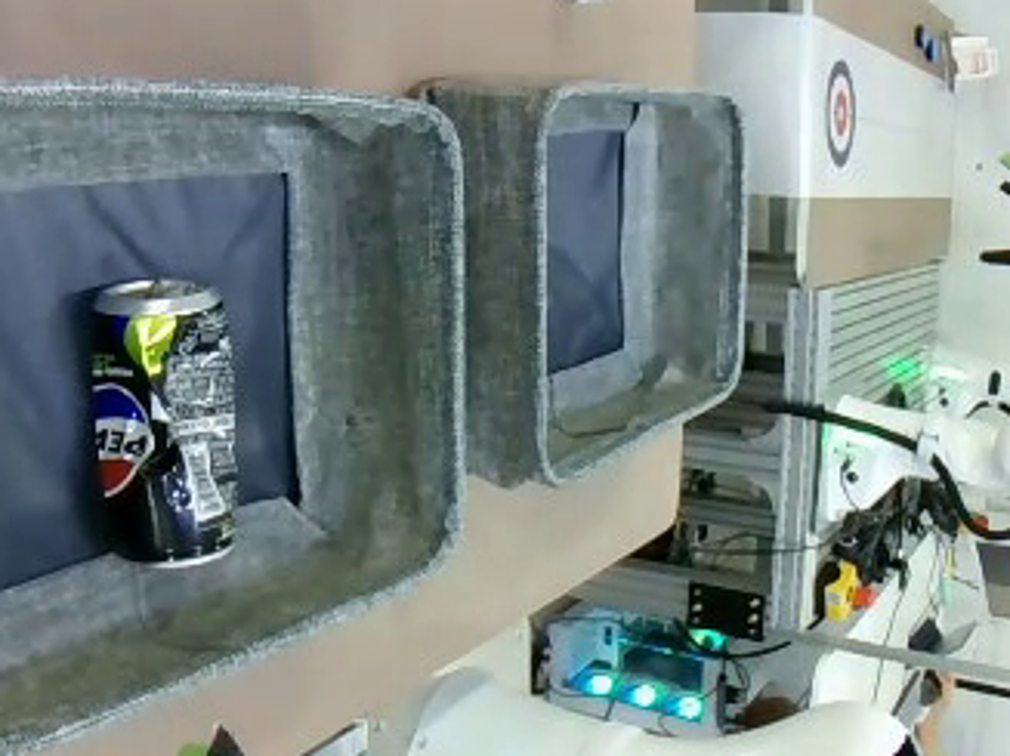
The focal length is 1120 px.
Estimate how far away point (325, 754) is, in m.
0.849
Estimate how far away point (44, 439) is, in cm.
42.6
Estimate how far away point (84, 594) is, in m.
0.453
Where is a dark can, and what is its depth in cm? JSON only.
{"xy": [162, 365], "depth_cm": 42.4}
